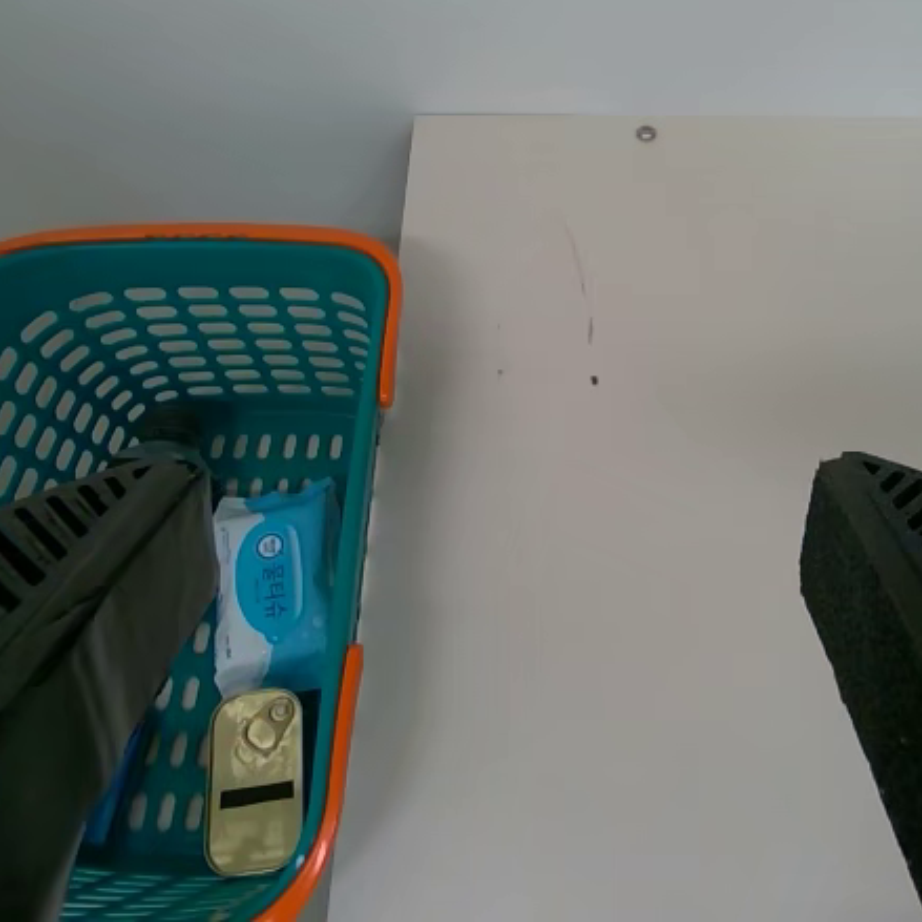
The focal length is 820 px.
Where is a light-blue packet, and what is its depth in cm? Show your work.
Location: (274, 538)
Edges: (276, 494), (276, 685)
Apparent span = 685 - 494 = 191 px
Physical span ≈ 13.0 cm
Distance from the camera = focal length × physical span / apparent span = 820 × 13.0 / 191 = 55.8 cm
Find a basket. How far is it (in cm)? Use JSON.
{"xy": [45, 343], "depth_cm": 52.2}
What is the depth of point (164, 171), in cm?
64.3
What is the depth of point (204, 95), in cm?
58.3
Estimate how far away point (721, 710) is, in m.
0.41
